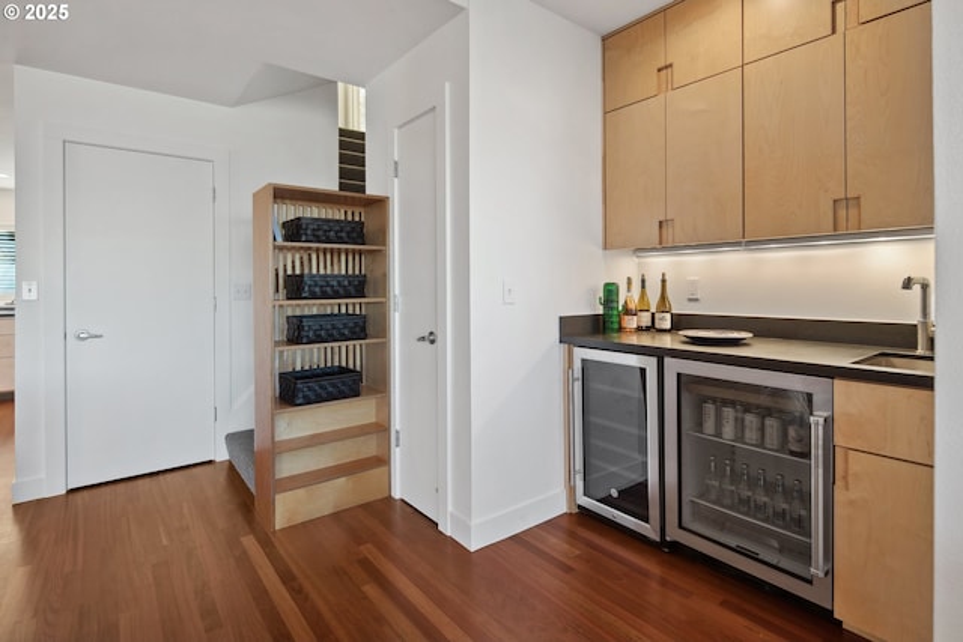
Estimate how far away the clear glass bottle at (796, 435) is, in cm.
179.0
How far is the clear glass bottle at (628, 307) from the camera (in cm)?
268.3
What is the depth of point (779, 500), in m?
1.894
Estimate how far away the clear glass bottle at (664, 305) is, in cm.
272.9
